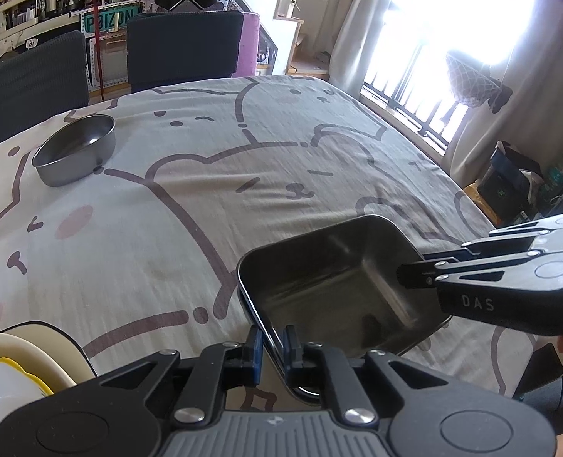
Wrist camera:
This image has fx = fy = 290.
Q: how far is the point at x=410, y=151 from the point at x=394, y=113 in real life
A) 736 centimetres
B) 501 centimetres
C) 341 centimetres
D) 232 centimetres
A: D)
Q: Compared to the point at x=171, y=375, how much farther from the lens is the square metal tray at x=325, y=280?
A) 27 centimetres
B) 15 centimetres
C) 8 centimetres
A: B)
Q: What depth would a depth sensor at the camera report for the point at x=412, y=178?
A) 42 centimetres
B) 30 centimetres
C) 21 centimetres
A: A)
